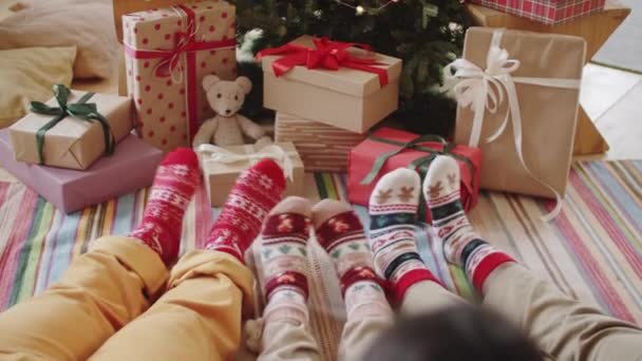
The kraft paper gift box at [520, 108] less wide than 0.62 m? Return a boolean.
true

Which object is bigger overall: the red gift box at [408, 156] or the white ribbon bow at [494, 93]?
white ribbon bow

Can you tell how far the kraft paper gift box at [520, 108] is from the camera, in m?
2.48

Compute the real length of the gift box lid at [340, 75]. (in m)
0.29

